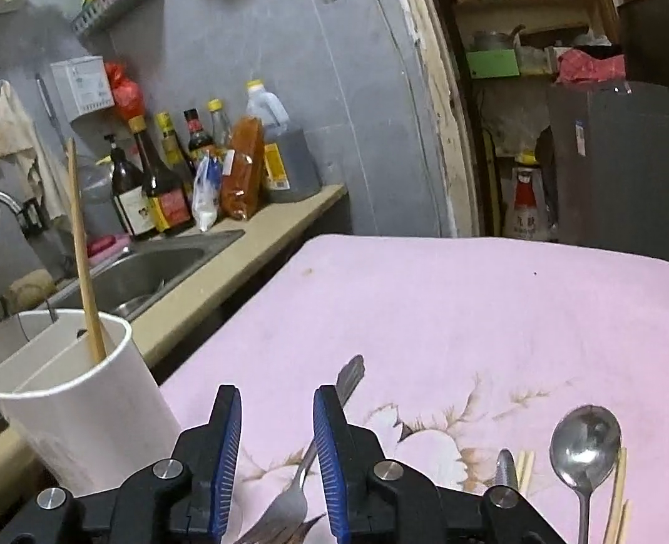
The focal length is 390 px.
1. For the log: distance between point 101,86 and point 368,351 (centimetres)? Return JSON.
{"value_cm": 88.5}
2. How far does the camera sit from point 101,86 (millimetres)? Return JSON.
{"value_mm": 727}
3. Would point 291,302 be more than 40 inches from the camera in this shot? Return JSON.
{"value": false}
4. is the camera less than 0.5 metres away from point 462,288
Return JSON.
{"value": true}
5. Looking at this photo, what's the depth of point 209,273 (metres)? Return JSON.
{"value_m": 0.521}
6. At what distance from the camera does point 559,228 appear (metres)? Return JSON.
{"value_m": 1.398}
